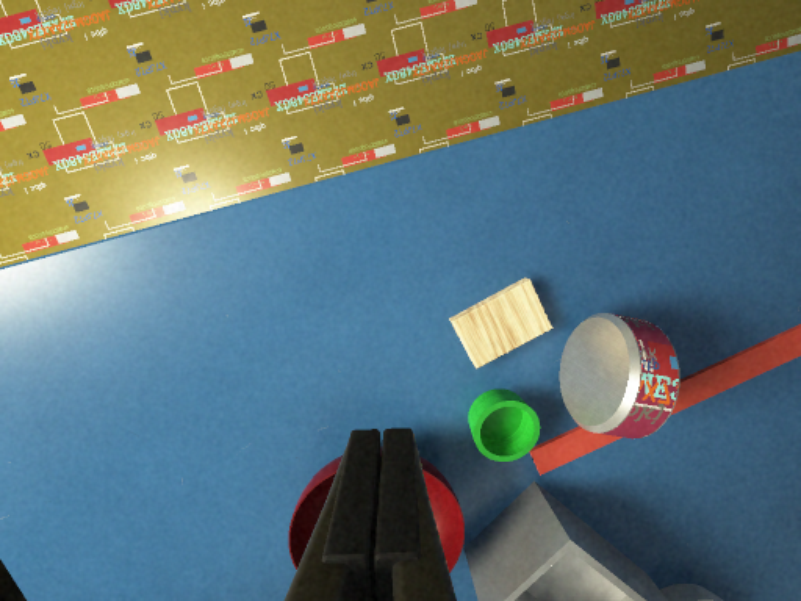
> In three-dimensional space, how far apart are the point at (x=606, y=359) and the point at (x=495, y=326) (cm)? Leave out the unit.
7.8
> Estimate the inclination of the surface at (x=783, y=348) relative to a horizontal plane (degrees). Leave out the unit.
0
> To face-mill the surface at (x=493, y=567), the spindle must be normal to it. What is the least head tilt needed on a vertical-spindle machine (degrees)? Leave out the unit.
90
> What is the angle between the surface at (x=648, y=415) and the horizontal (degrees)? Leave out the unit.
14
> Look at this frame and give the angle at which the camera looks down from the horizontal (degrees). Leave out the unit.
77
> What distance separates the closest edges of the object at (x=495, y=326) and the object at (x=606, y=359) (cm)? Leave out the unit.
1.8
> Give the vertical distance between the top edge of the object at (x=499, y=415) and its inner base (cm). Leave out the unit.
2.0
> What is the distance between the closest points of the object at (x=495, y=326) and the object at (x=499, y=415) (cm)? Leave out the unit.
2.7
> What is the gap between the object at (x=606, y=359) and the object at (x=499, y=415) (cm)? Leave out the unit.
2.3
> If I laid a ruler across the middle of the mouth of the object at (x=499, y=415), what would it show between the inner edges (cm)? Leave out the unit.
4.4
